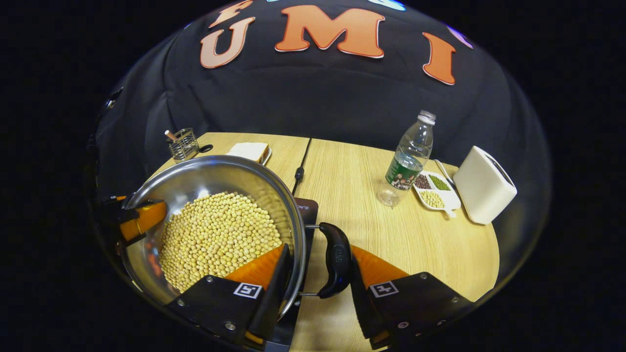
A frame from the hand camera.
The pot at pixel (215, 230) lies at roughly 171 millimeters from the camera.
The actual distance between the surface at (323, 174) and the pot at pixel (215, 230) is close to 272 millimeters.
The depth at the surface at (234, 94) is 438 millimeters.
The camera is separated from the surface at (323, 174) by 374 millimeters.
